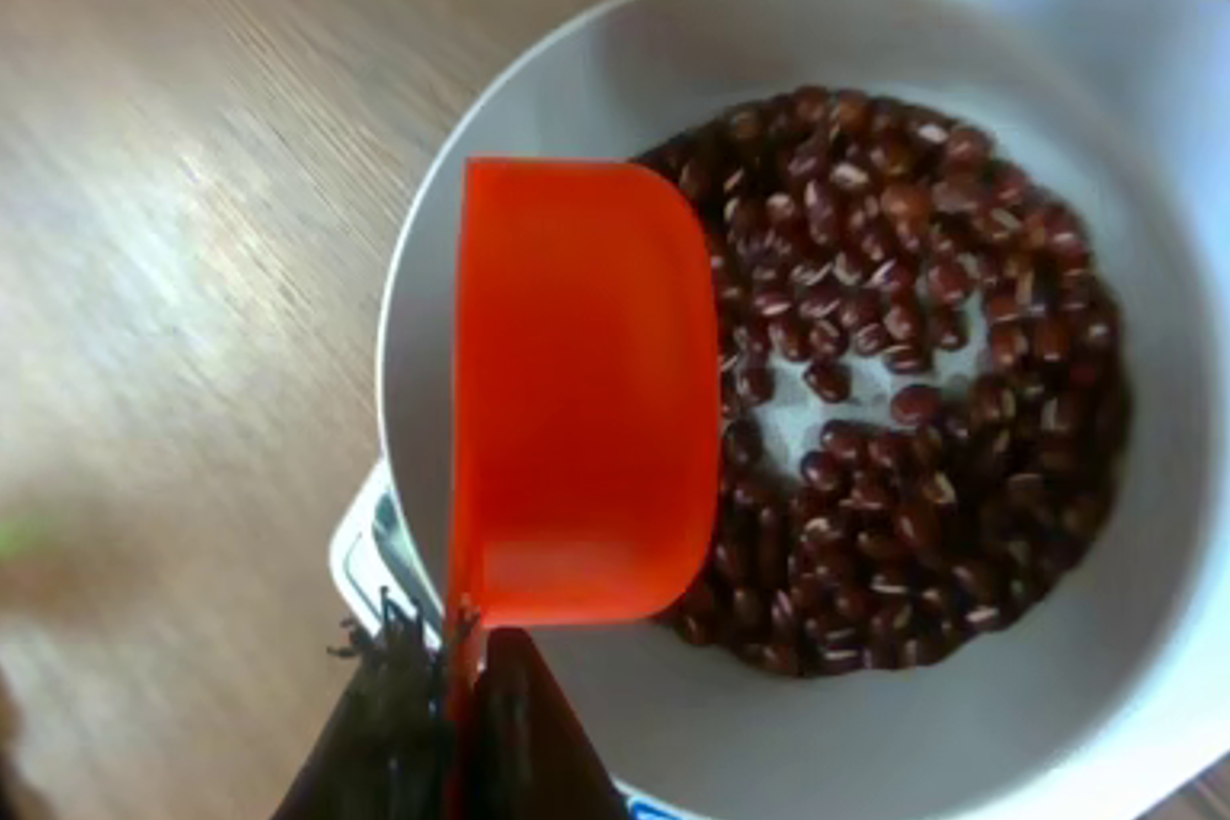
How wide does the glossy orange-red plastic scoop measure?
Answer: 27 millimeters.
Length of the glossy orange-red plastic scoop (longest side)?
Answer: 50 millimeters.
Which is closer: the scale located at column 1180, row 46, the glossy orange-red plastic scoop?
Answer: The glossy orange-red plastic scoop.
